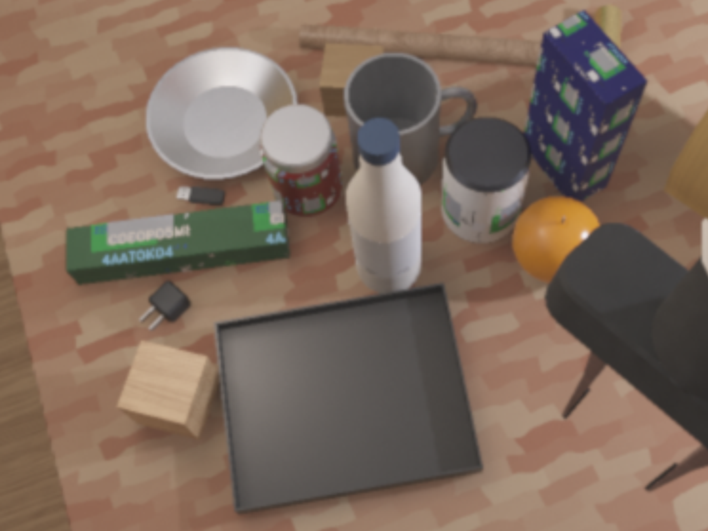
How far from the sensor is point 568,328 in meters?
0.463

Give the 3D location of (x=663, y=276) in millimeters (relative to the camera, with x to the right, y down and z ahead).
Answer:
(150, 6, 454)

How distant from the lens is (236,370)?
33.32 inches

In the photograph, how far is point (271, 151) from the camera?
821 millimetres

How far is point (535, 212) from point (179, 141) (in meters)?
0.361

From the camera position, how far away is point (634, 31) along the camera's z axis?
965mm

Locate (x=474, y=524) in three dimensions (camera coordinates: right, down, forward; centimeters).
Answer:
(10.1, 21.7, 78.3)

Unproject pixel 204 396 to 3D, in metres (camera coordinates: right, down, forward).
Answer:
(-0.129, 0.114, 0.811)

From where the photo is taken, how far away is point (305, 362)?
33.27 inches

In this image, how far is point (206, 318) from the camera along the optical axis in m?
0.871

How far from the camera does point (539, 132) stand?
867 mm

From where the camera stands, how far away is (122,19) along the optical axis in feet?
3.323

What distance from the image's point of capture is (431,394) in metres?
0.826
